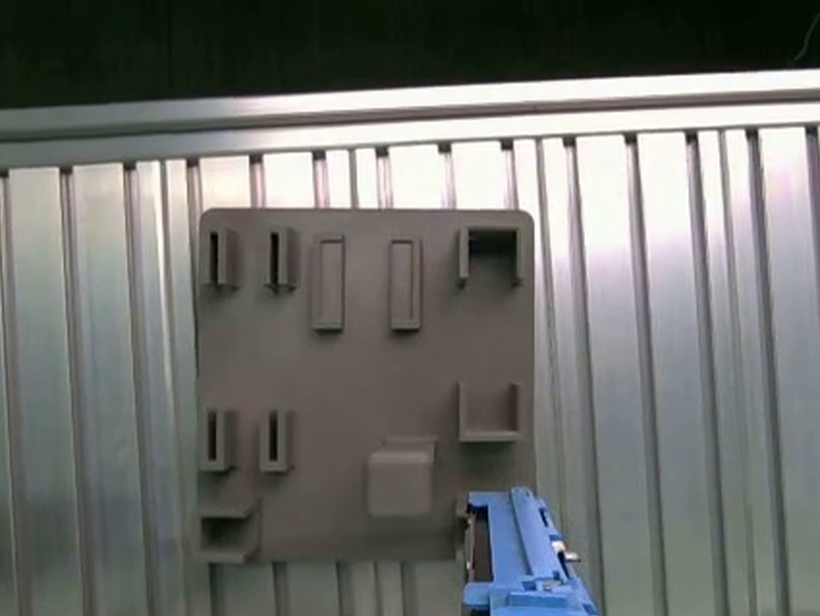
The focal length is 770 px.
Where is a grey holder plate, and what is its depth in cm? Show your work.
Pixel: (367, 362)
Edges: (365, 211), (365, 559)
Apparent size = 559 - 211 = 348 px
Physical size ≈ 21.4 cm
Distance from the camera = focal length · physical size / apparent size = 770 · 21.4 / 348 = 47.4 cm
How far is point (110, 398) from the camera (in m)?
0.472
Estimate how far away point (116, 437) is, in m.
0.472
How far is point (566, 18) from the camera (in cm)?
130.5
